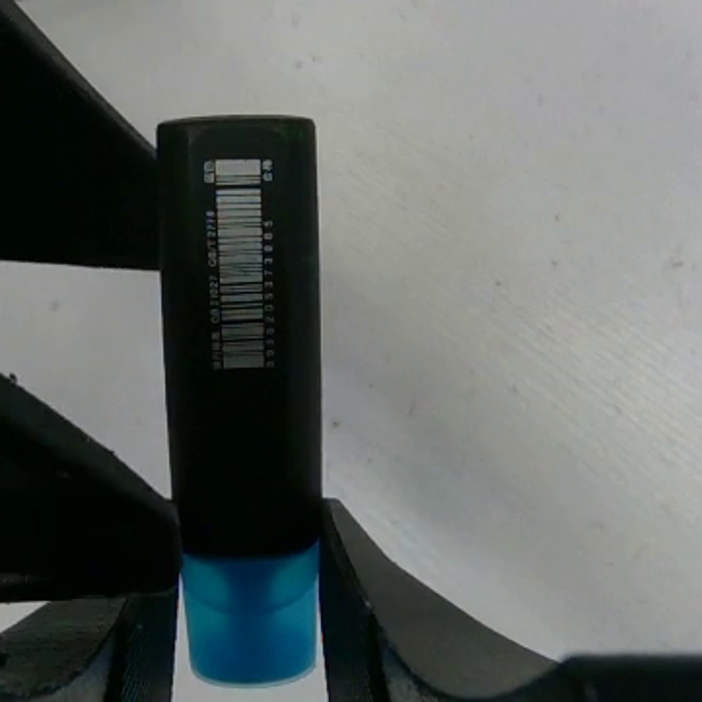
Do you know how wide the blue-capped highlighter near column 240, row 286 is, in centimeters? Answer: about 2.5 centimeters
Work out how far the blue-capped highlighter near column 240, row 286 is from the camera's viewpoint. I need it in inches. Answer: about 4.6 inches
